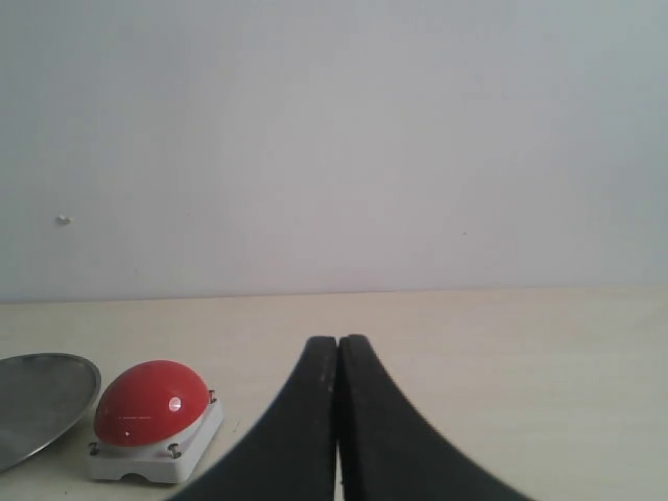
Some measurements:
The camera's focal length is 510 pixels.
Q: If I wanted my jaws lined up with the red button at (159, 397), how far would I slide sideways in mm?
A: Left: 134mm
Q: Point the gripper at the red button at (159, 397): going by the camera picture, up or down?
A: Down
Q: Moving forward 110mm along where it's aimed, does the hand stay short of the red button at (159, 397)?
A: Yes
